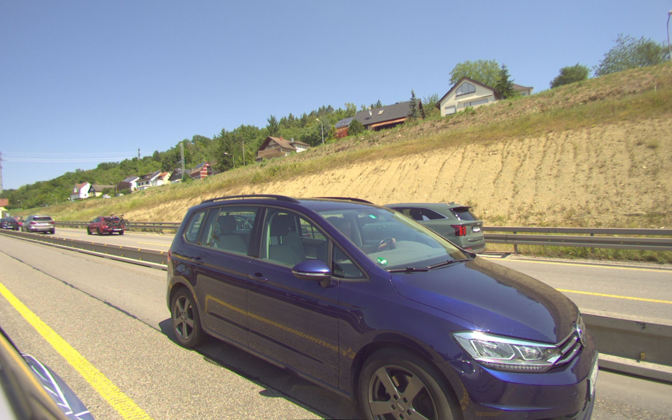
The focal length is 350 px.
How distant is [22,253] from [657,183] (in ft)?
84.8

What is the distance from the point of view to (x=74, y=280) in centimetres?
802

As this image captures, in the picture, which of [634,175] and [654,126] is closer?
[634,175]

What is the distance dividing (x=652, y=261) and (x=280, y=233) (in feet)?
32.5

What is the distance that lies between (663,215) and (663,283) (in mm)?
7790

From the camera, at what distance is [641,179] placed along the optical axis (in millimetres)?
14133

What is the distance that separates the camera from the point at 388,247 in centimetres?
393

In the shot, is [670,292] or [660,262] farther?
[660,262]

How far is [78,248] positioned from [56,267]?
5.22 meters

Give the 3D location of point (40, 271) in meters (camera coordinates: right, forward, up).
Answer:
(-8.08, 9.71, -1.68)

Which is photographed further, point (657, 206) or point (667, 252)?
point (657, 206)

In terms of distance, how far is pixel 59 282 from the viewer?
309 inches

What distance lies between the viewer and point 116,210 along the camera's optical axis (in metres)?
53.5

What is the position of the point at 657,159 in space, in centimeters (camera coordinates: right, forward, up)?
(1373, 1467, 202)

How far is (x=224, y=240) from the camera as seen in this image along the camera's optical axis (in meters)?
4.21

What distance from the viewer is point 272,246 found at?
532cm

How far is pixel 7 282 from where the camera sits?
8010mm

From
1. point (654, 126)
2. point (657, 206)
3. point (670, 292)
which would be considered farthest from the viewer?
point (654, 126)

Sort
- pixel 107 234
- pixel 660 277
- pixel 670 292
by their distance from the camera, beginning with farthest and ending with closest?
1. pixel 107 234
2. pixel 660 277
3. pixel 670 292

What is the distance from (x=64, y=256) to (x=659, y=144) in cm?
2524

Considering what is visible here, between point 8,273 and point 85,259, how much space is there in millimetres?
2875

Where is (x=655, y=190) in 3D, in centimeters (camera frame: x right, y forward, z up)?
(1240, 1332, 68)

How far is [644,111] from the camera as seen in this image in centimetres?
1797
